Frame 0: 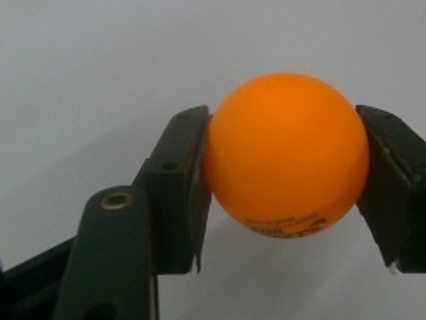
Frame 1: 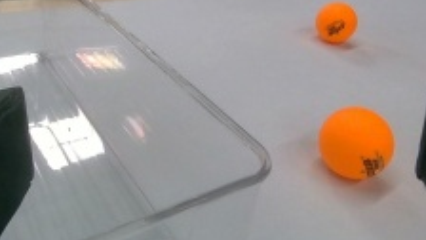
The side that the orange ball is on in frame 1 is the right.
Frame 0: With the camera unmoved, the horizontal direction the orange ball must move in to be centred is left.
